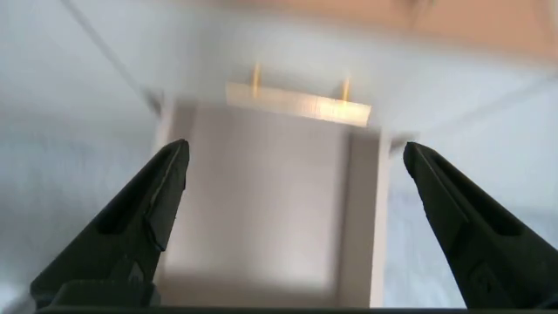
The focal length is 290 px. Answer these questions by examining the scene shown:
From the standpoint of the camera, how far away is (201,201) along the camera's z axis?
0.534 metres

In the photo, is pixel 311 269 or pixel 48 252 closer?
pixel 311 269

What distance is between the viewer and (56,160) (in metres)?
0.867

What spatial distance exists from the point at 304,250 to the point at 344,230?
0.088 m

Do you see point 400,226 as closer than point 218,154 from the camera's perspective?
No

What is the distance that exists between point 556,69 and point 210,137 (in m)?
0.479

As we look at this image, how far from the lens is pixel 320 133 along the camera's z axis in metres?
0.574

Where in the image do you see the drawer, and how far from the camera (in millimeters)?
(261, 201), 552 millimeters

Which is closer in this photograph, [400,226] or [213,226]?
[213,226]

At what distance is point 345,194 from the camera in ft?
1.869

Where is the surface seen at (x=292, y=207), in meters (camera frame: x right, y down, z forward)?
(0.029, 0.098, 0.556)

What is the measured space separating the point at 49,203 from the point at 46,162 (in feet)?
0.415

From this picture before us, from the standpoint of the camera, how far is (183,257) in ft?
1.686

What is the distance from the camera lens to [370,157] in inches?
18.52

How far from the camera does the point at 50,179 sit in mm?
854

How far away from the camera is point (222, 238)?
53.2cm

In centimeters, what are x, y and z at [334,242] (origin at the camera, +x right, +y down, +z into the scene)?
(11.0, 16.5, 55.2)

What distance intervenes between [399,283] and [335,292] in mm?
461
